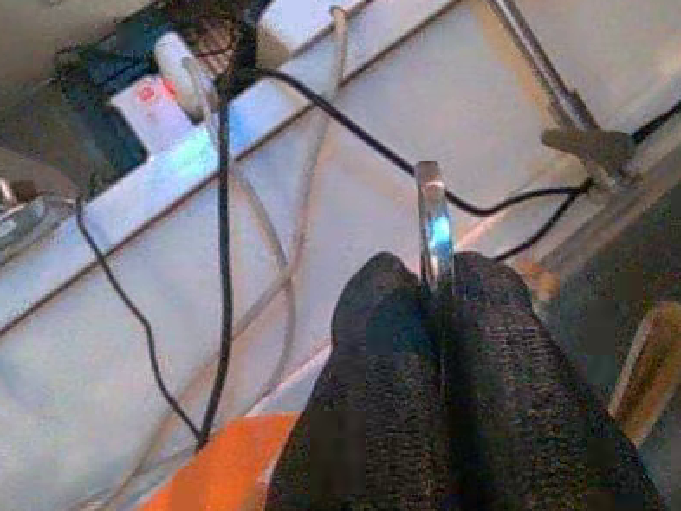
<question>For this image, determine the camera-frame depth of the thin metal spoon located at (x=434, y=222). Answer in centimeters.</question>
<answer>9.0 cm.</answer>
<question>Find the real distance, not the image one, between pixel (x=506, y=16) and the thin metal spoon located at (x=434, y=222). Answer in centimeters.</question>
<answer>47.9 cm.</answer>
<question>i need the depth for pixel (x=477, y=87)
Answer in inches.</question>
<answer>22.5 in.</answer>
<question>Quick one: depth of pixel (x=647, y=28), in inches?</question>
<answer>23.9 in.</answer>
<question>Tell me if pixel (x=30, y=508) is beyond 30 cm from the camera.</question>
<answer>Yes.</answer>
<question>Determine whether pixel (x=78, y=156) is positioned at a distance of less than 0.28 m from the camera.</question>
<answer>No.</answer>
